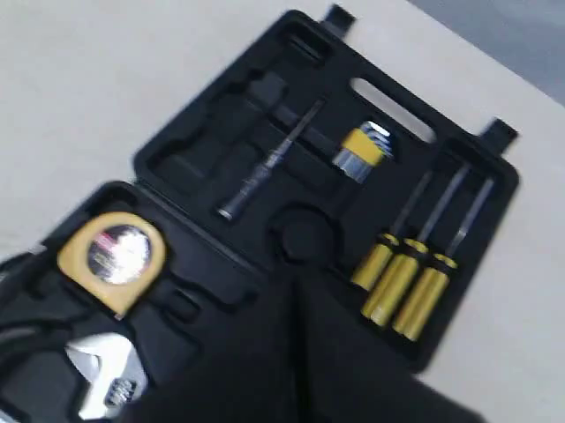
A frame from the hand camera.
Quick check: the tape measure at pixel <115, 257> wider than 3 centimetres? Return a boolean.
True
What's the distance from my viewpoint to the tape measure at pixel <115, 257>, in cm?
29.5
